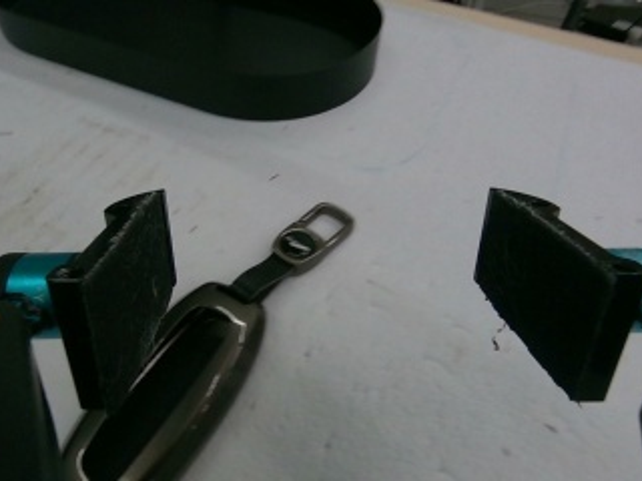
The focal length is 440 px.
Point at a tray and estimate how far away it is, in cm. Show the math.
Location: (197, 51)
Endpoints: (51, 60), (374, 60)
Size in pixels = 374 − 51 = 323 px
Physical size ≈ 21.3 cm
Depth = focal length × physical size ÷ size in pixels = 440 × 21.3 ÷ 323 = 29.0 cm
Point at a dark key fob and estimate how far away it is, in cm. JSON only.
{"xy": [167, 391], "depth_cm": 14.9}
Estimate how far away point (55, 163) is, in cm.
23.2
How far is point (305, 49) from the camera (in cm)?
30.9
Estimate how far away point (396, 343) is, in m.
0.170
